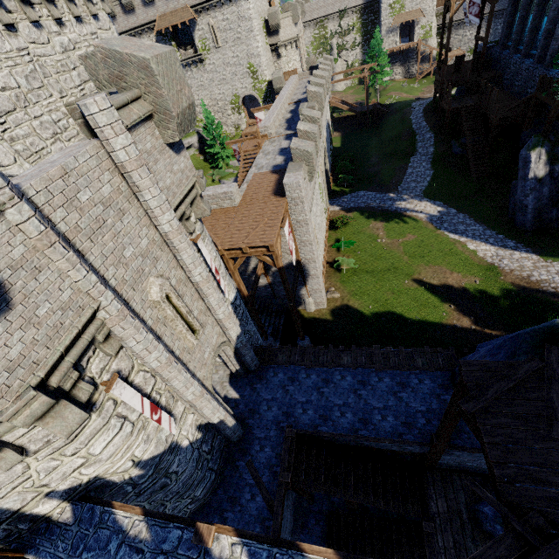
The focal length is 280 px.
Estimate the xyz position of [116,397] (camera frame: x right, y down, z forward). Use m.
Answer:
(-3.64, 2.65, 6.25)

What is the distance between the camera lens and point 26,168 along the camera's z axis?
8.04m

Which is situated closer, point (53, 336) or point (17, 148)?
point (53, 336)

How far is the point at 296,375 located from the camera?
12.5 m

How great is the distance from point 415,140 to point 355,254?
21079 mm

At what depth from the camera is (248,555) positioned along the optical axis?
4.91m

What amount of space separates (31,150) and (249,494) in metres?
13.2

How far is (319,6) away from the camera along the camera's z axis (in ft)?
187

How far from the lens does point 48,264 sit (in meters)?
4.57

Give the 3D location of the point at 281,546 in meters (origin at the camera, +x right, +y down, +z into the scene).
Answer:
(0.04, 4.69, 4.91)

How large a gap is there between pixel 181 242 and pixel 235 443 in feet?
26.9

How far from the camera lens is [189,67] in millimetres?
38750

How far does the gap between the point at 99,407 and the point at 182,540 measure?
3.02m

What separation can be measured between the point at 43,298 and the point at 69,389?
5.57 feet

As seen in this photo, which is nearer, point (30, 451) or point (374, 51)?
point (30, 451)

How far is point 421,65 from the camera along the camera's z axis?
193 ft

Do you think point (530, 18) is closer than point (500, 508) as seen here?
No

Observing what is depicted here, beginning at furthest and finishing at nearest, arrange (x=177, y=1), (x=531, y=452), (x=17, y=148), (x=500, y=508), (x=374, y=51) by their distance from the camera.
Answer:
(x=374, y=51) > (x=177, y=1) > (x=17, y=148) > (x=531, y=452) > (x=500, y=508)

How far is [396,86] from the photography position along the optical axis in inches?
2242

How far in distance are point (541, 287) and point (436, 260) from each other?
6.68 m

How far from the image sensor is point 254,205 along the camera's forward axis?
16047mm

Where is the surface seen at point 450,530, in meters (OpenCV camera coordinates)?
(6.02, 8.86, 9.86)

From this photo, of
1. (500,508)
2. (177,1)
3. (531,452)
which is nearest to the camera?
(500,508)
